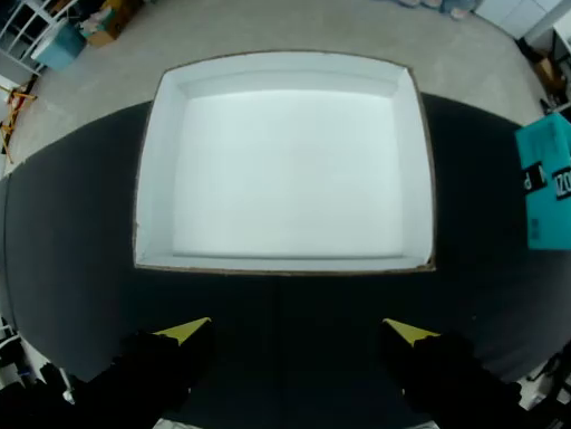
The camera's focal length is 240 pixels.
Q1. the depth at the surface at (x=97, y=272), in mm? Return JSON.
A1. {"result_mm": 363}

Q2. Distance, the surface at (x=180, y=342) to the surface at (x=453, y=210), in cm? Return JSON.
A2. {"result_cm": 42.9}

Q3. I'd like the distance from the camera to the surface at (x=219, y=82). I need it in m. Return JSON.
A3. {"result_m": 0.341}

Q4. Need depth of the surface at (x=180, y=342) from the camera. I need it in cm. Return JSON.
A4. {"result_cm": 7.0}

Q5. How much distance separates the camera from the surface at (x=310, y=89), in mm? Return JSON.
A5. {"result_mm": 366}

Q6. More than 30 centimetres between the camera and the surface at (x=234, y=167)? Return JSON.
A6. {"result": true}

